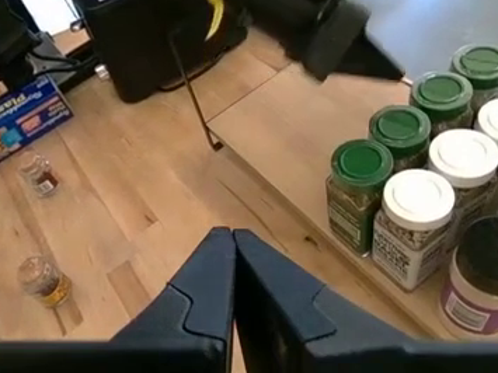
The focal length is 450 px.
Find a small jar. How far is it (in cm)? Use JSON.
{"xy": [441, 90], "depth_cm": 36.2}
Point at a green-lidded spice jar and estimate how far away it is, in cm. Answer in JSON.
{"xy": [400, 122], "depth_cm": 35.4}
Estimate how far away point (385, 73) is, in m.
0.38
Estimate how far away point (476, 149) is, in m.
0.32
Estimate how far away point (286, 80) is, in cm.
57.4
